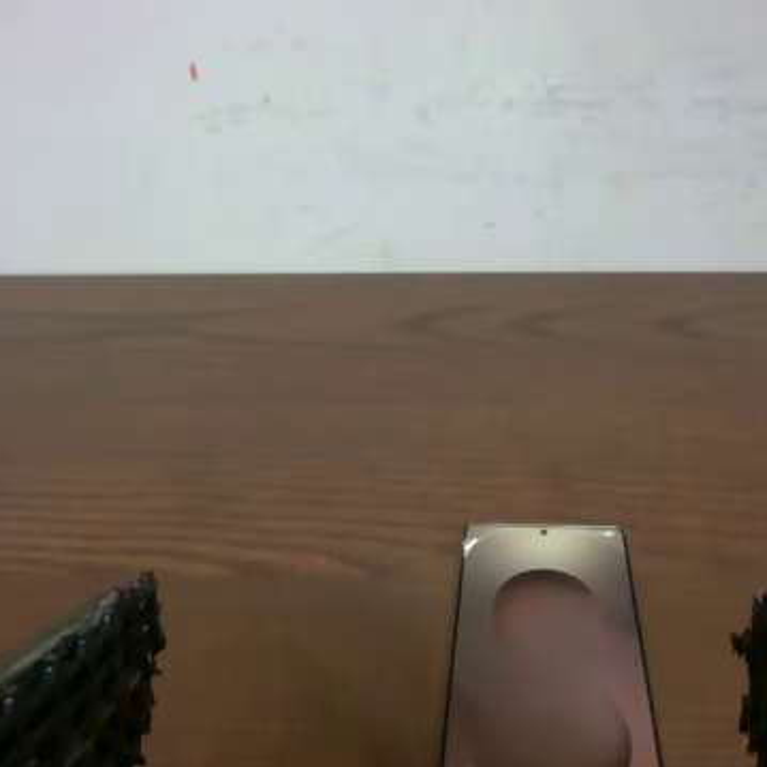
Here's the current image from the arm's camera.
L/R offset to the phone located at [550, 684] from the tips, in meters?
0.033 meters right.

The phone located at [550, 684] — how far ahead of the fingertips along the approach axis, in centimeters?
12.1 centimeters.

